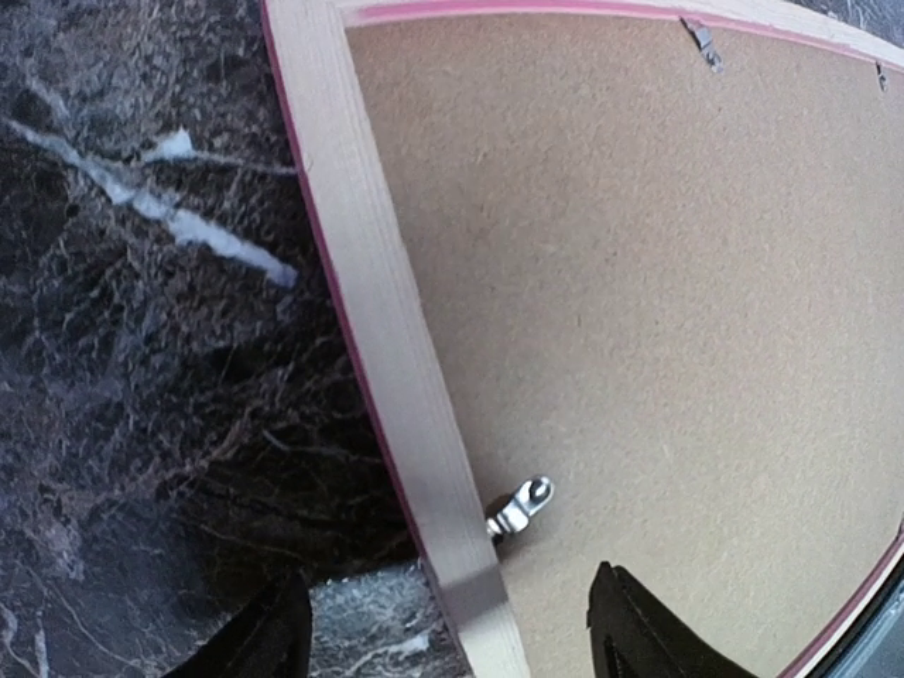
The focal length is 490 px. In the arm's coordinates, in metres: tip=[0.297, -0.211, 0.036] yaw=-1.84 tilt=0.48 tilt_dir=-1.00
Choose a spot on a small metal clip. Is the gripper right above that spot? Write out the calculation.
Small metal clip: pixel (510, 519)
Where the gripper would land: (434, 571)
Gap right in the image ≈ 0.023 m
Gap up in the image ≈ 0.006 m
Image right, in the arm's axes = (cos(yaw), sin(yaw)) = (cos(-1.84), sin(-1.84)) = (-0.266, -0.964)
Image up, in the arm's axes = (-sin(yaw), cos(yaw)) = (0.964, -0.266)
Move = gap right × image right + gap up × image up = 0.023 × (-0.266, -0.964) + 0.006 × (0.964, -0.266) = (0.000, -0.024) m
Target = tip + move = (0.297, -0.211) + (0.000, -0.024) = (0.297, -0.235) m
Length of the move = √(0.000² + (-0.024)²) = 0.024 m
Lined up (within 0.02 m)? 0.024 ≥ 0.02, so no
